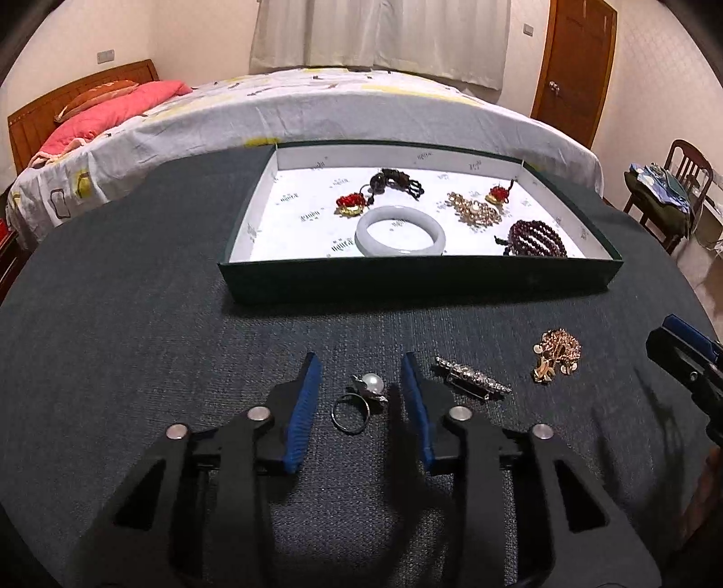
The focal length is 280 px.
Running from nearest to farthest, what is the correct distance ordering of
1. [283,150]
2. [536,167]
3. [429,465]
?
[429,465], [283,150], [536,167]

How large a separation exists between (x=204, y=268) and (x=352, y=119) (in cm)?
41.0

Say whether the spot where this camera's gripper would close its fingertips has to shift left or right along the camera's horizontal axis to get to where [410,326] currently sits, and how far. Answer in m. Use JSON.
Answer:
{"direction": "right", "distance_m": 0.029}

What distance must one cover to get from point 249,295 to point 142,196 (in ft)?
0.939

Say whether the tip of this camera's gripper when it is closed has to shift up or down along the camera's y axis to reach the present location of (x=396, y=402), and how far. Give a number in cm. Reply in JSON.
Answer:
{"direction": "down", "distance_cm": 1.9}

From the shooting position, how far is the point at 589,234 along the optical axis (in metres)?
0.216

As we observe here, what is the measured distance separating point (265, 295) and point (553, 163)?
0.672 metres

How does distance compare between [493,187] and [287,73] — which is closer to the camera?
[493,187]

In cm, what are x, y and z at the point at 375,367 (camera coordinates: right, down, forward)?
(0.7, 3.9, 14.1)

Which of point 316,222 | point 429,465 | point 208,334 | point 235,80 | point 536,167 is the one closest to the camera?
point 429,465

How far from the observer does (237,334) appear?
0.487 feet

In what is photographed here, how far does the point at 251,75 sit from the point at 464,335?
2.016 m

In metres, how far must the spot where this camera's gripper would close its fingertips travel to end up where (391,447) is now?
0.042

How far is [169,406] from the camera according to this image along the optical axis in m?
0.113

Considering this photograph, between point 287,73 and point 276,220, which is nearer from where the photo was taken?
point 276,220

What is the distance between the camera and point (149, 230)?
216 mm

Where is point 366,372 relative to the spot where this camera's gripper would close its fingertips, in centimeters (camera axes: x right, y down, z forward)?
(0.3, 0.6, 0.8)

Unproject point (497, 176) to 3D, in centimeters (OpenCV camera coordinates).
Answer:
(18.5, -15.8, 32.2)

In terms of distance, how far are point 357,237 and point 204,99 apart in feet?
2.526

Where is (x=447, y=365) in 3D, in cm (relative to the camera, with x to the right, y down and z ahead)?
(4.4, 3.7, 13.5)

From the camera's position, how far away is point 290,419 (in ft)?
0.249

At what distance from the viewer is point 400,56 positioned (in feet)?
4.141

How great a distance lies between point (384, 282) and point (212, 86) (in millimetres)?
1709

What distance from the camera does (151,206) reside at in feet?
0.814

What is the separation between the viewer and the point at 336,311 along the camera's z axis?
16.4cm

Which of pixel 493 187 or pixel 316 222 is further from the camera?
pixel 493 187

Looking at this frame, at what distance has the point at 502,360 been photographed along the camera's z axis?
0.145 metres
